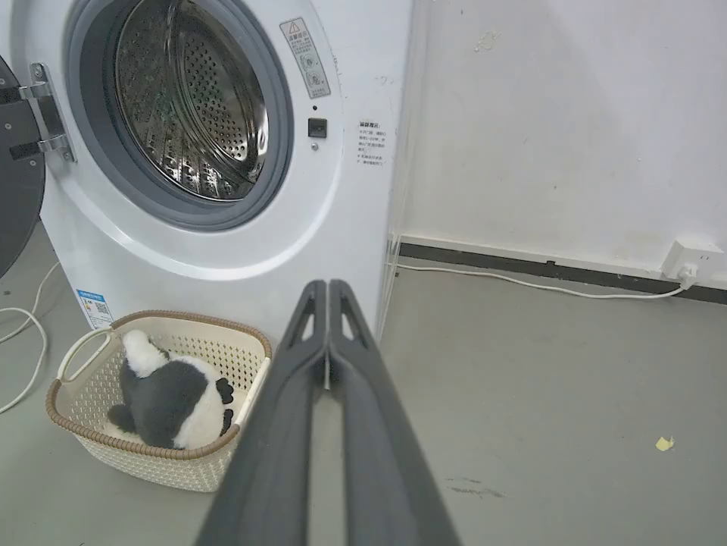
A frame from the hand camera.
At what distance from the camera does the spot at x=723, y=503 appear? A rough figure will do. 59 centimetres
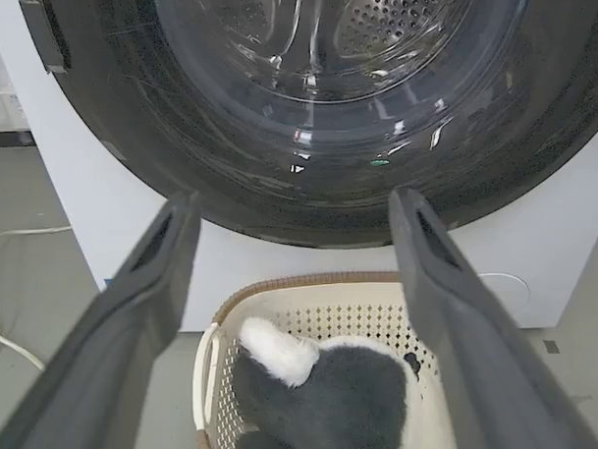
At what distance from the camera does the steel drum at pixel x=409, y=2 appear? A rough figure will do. 41 centimetres
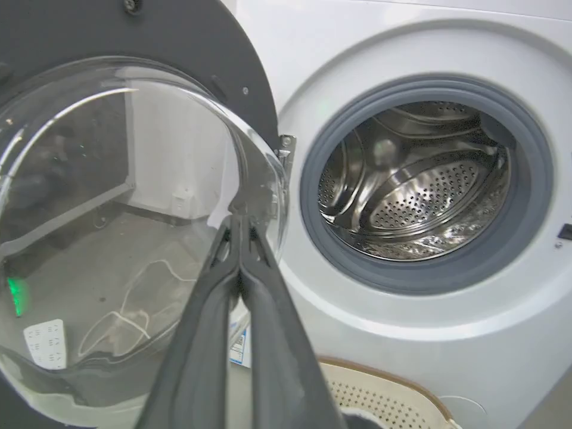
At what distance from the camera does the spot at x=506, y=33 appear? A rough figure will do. 35 centimetres
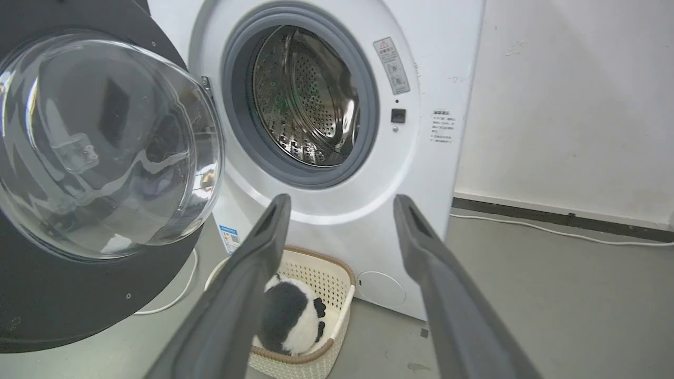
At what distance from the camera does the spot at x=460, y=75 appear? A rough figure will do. 33 centimetres
